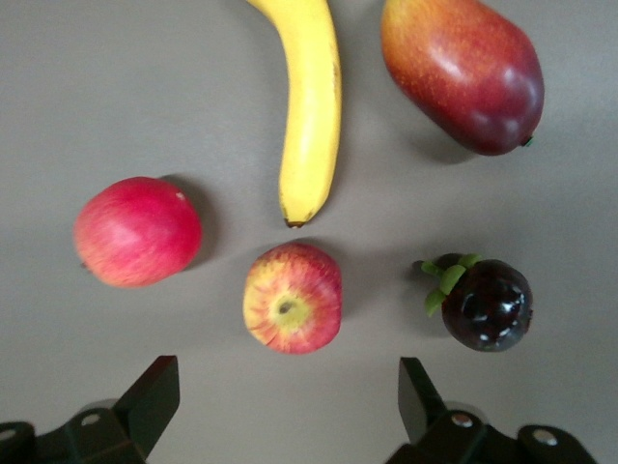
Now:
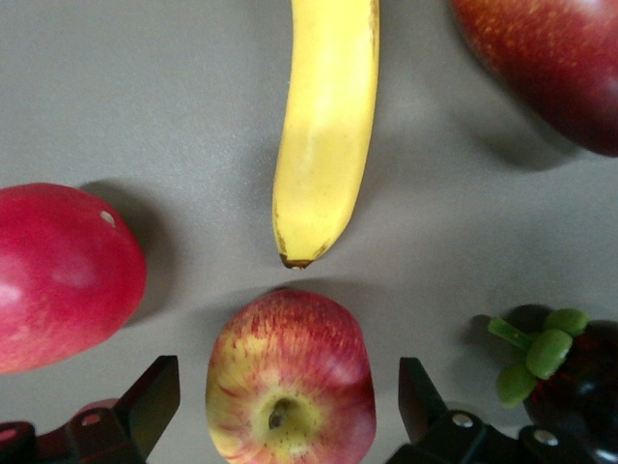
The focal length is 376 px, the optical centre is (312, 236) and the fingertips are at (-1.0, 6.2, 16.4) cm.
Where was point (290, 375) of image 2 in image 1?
[295, 284]
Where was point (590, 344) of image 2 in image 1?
[475, 272]
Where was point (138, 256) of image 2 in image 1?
[197, 221]
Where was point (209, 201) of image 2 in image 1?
[239, 187]
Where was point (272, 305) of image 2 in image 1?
[288, 247]
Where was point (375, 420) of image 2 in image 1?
[340, 318]
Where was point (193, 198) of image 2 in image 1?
[230, 185]
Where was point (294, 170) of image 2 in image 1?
[291, 166]
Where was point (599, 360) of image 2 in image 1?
[478, 280]
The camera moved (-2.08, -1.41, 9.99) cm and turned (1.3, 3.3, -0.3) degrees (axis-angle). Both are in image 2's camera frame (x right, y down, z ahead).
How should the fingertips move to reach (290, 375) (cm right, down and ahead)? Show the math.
In image 1: (295, 284)
Lens distortion: small
Without the rotation = (295, 284) rotated by (-1.3, -3.3, 0.3) degrees = (273, 293)
Parallax in y = 293 - 375 = -82 px
Pixels from centre = 293 - 236 = 57 px
Depth = (focal length * move down - pixels from centre * move ahead) / parallax = (376 * (-1.41) - 57 * 9.99) / (-82) = (-530.16 - 569.43) / (-82) = -1099.59 / (-82) = 13.4 cm
Right of the camera = (x - centre x) * depth / focal length = (290 - 312) * 13.4 / 376 = -0.8 cm
Down from the camera = (y - centre y) * depth / focal length = (375 - 236) * 13.4 / 376 = 5.0 cm
From the fingertips = (right, down, depth) - fingertips = (-0.8, 5.0, 13.4) - (-1.0, 6.2, 16.4) = (0.2, -1.2, -3.0) cm
If I closed now, would that point be between the fingertips? maybe
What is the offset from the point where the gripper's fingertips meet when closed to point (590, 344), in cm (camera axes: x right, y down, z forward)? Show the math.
In image 1: (475, 272)
Lens distortion: small
Without the rotation = (475, 272) rotated by (-1.3, -3.3, 0.3) degrees = (450, 280)
Parallax in x = 450 - 590 = -140 px
Pixels from centre = 450 - 312 = 138 px
Depth = (focal length * move right - pixels from centre * move ahead) / parallax = (376 * (-2.08) - 138 * 9.99) / (-140) = (-782.08 - 1378.62) / (-140) = -2160.7 / (-140) = 15.4 cm
Right of the camera ~ 11.6 cm
Down from the camera ~ 4.5 cm
From the fingertips = (right, down, depth) - fingertips = (11.6, 4.5, 15.4) - (-1.0, 6.2, 16.4) = (12.6, -1.7, -1.0) cm
If I closed now, would that point be between the fingertips? no
